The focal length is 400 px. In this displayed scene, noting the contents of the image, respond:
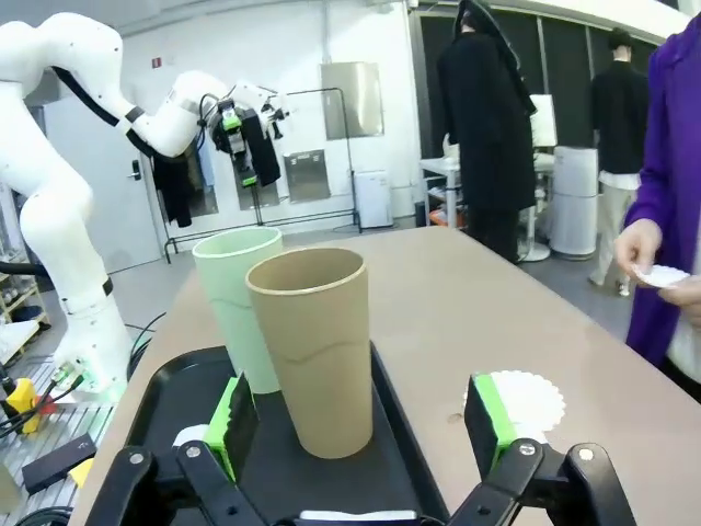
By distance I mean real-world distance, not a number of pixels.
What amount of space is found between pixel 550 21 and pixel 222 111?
480.7 centimetres

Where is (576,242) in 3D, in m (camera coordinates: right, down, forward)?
(1.673, -0.233, 2.692)

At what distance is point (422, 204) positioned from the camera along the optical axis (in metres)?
3.729

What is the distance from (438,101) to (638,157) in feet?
7.865

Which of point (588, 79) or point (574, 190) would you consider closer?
point (574, 190)

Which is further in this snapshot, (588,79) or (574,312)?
(588,79)

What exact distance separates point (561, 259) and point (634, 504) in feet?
9.710

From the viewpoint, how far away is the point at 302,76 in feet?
11.662

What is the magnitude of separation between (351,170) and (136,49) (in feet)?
8.433

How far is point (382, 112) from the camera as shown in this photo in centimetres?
385.7

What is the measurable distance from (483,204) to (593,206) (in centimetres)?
119.4

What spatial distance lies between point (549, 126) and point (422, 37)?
1.953m

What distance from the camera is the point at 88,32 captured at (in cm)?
50.2

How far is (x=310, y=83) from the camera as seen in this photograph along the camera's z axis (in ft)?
11.799

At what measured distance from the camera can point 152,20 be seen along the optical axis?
291.7 centimetres

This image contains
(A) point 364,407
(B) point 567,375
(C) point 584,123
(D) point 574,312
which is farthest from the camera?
(C) point 584,123

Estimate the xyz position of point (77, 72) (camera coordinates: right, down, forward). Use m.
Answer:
(-0.517, -0.372, 0.539)

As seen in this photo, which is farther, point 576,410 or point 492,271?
point 492,271

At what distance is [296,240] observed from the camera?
12.602ft

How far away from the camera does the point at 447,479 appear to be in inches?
10.64

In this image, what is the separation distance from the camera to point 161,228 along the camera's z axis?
361.7cm

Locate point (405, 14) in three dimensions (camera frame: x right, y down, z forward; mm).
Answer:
(523, -2712, 3539)

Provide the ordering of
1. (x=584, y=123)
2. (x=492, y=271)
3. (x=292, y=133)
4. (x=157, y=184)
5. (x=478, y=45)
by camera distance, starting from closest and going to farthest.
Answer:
1. (x=492, y=271)
2. (x=478, y=45)
3. (x=157, y=184)
4. (x=292, y=133)
5. (x=584, y=123)
